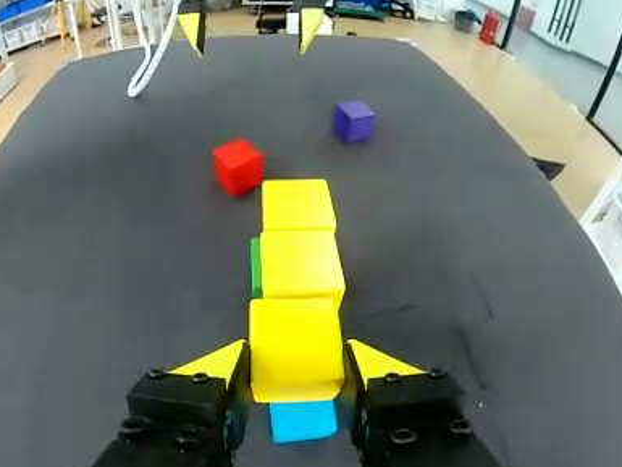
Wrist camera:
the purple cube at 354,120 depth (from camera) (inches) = 12
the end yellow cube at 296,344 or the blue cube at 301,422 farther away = blue cube
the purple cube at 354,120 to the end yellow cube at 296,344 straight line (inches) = 10
